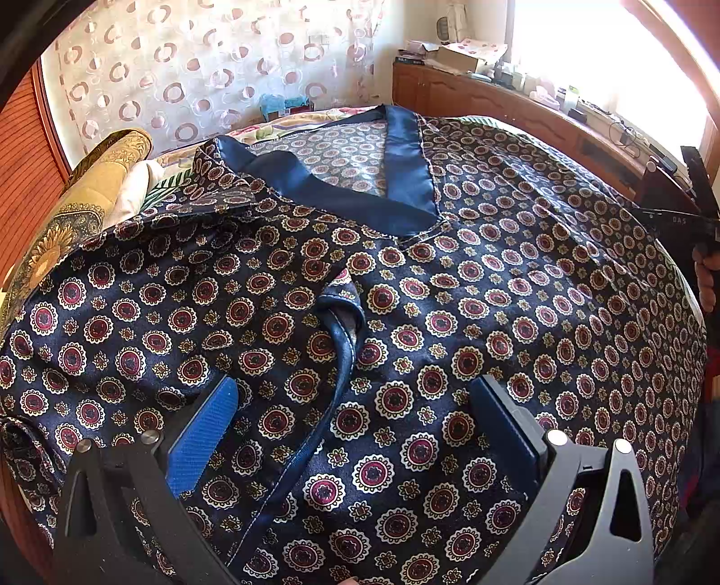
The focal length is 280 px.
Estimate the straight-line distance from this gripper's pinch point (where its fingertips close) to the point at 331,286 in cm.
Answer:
4.3

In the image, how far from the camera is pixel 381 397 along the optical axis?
106 millimetres

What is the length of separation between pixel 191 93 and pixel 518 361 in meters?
2.019

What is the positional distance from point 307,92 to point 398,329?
6.661 feet

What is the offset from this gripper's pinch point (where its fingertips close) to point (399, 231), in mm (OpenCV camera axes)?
(29, -78, 33)

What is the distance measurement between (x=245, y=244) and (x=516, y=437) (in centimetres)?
16.3

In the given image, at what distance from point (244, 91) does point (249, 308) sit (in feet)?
6.335

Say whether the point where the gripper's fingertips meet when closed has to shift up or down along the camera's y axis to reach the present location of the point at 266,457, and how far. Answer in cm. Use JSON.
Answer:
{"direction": "down", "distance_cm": 2.4}

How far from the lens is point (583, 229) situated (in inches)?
6.53

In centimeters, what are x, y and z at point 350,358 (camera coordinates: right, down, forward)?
(-0.1, 2.3, 11.2)

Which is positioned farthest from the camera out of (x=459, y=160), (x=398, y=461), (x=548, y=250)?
(x=459, y=160)

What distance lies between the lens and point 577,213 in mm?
183

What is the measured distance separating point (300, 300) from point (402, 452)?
83mm

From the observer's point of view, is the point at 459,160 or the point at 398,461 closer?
the point at 398,461

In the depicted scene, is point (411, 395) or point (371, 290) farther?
point (371, 290)

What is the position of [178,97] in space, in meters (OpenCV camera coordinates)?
(-1.093, -1.289, 1.123)

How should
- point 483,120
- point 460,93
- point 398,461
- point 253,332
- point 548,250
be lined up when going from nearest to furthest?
point 398,461
point 253,332
point 548,250
point 483,120
point 460,93

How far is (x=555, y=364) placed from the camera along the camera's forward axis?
11.1cm

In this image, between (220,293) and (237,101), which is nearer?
(220,293)

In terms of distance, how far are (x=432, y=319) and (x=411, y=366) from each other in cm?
2.6

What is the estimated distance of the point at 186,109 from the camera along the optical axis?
121.2 cm

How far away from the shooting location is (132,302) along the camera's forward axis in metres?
0.116

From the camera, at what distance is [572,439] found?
0.089m

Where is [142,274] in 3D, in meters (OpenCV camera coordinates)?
(-0.119, -0.016, 0.125)

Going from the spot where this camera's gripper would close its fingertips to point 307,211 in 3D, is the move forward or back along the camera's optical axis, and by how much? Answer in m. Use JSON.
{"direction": "forward", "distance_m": 0.044}

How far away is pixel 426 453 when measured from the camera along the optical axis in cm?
9.3

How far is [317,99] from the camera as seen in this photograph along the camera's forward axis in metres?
1.563
